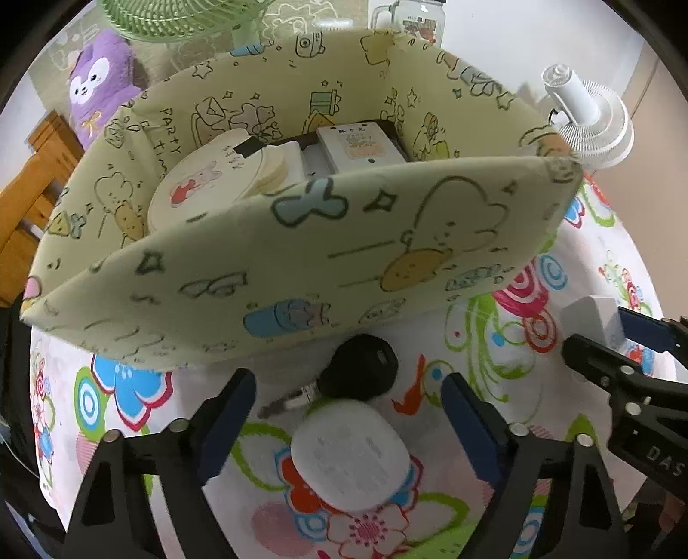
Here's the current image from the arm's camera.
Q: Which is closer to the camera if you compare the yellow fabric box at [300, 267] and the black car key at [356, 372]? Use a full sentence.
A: From the camera's viewpoint, the closer of the yellow fabric box at [300, 267] and the black car key at [356, 372] is the yellow fabric box.
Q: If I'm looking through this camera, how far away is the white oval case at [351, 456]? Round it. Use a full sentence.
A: From where the picture was taken, the white oval case at [351, 456] is about 0.09 metres away.
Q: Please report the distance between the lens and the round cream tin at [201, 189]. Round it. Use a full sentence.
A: The round cream tin at [201, 189] has a depth from the camera of 0.11 metres.
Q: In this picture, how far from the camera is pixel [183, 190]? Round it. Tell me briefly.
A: The z-distance from the camera to pixel [183, 190] is 0.11 metres.
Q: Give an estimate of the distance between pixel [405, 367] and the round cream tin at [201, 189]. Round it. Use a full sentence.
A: A string stretched from pixel [405, 367] to the round cream tin at [201, 189] would measure 0.13 metres.
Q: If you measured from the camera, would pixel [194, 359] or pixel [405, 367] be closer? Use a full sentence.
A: From the camera's viewpoint, the closer of pixel [194, 359] and pixel [405, 367] is pixel [194, 359].
